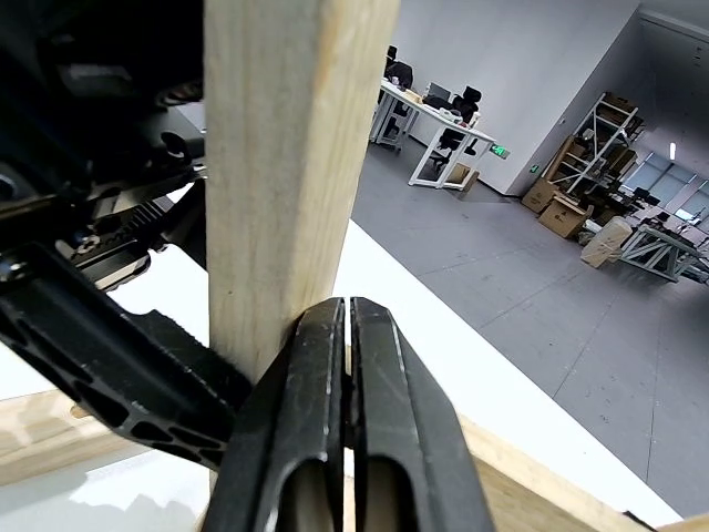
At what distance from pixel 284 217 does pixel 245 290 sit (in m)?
0.023

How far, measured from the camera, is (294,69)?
0.055m

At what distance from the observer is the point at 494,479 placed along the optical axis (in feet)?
0.305

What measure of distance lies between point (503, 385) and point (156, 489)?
1.054ft

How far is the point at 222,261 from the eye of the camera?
0.268 feet

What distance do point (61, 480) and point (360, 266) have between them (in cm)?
33.0

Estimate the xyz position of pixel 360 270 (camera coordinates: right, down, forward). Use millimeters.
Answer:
(14, -20, 418)

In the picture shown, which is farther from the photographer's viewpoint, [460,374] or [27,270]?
[460,374]

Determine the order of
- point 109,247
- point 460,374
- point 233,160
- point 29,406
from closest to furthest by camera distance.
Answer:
point 233,160, point 109,247, point 29,406, point 460,374

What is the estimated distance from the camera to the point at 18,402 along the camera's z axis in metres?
0.158

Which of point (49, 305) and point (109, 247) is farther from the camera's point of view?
point (109, 247)

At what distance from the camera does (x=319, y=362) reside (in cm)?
7.2

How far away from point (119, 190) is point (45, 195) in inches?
0.60

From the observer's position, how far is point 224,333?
9.0 cm

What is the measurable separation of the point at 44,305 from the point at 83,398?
0.023 m

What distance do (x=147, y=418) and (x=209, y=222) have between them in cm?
4.7

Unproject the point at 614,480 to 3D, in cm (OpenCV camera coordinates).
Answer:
(24.8, 18.1, 31.4)

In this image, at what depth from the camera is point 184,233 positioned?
0.403 ft

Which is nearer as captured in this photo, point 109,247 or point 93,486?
point 109,247

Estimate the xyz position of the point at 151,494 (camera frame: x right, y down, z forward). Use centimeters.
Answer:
(-10.1, 10.5, 17.1)

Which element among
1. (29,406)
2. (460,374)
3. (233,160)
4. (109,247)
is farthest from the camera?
(460,374)

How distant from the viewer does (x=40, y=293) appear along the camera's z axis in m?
0.076

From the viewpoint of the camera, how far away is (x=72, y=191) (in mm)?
74
